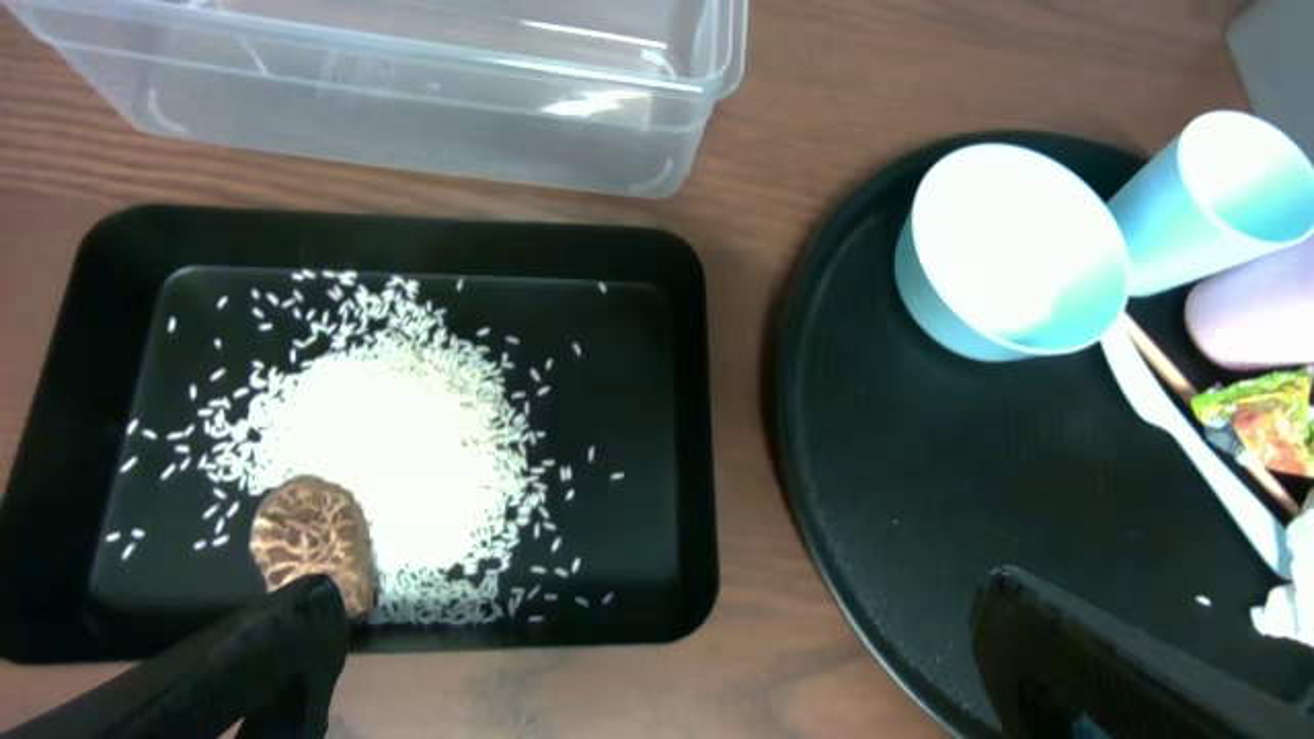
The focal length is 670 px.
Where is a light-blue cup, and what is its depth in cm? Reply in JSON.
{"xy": [1220, 232], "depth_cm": 31.3}
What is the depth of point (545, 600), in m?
0.296
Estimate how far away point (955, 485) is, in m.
0.339
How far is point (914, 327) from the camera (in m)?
0.365
